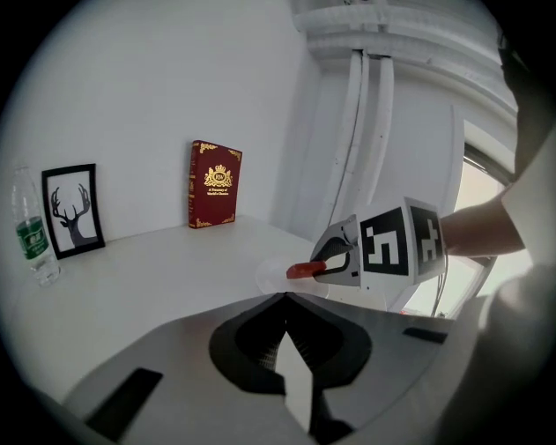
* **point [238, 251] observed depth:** 33.1 cm
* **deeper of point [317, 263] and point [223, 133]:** point [223, 133]
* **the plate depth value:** 25.7 cm
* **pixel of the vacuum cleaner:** vacuum cleaner not visible
